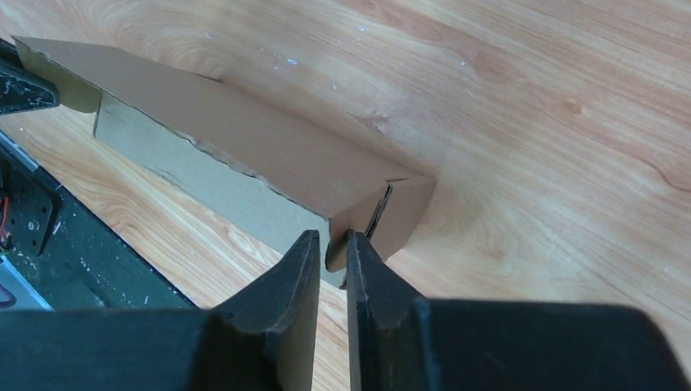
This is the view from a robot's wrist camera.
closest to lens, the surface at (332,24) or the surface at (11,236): surface at (332,24)
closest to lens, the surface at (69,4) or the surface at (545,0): surface at (545,0)
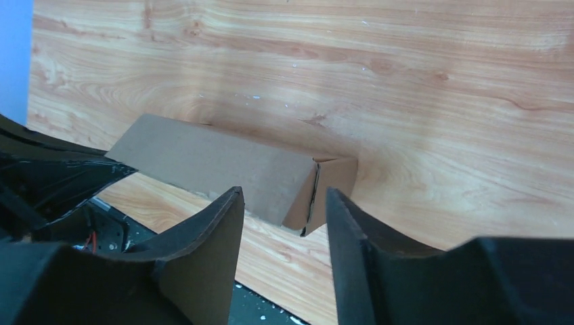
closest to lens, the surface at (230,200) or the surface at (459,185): surface at (230,200)
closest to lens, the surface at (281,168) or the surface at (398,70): surface at (281,168)
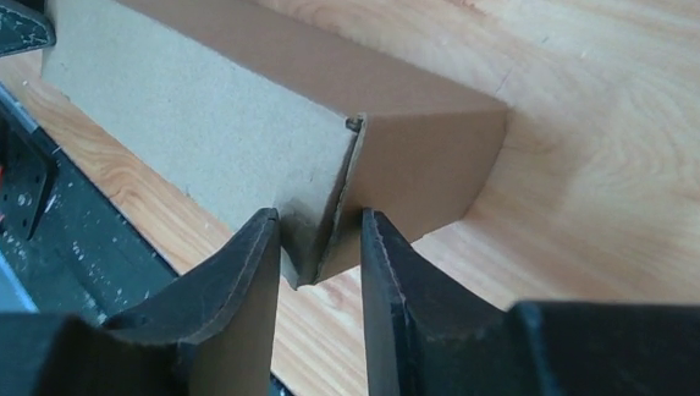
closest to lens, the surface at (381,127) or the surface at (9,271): surface at (381,127)
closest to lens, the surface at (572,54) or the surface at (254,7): surface at (572,54)
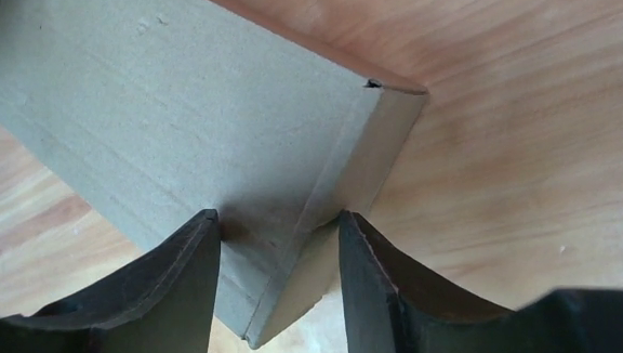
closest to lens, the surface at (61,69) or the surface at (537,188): surface at (537,188)
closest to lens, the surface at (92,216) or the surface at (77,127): surface at (77,127)
